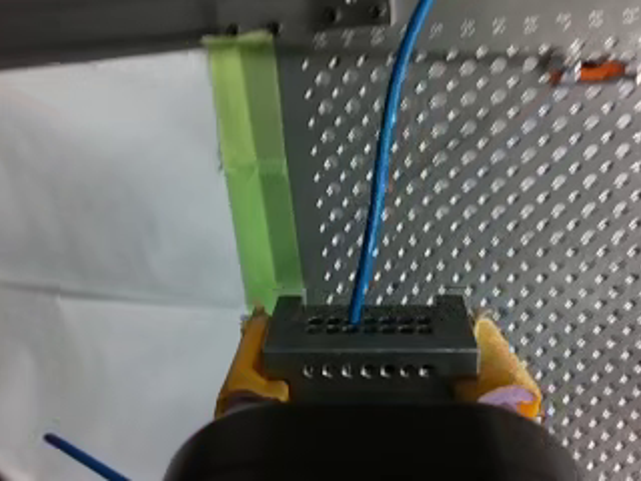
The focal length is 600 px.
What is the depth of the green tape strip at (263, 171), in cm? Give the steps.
Physical size ≈ 4.8 cm
Endpoints: (226, 177), (286, 168)
Size in pixels = sqrt((286 - 226)^2 + (177 - 168)^2) = 61 px
Distance from the camera = focal length * physical size / size in pixels = 600 * 4.8 / 61 = 47.2 cm
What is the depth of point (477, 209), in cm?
43.1
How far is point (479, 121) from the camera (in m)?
0.41
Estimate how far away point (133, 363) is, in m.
0.55
